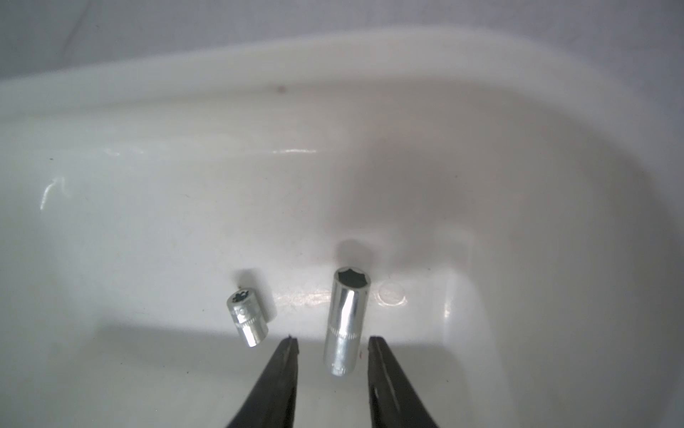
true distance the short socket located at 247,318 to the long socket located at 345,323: 0.055 m
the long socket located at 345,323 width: 0.016 m
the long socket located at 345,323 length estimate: 0.049 m
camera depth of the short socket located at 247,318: 0.126 m
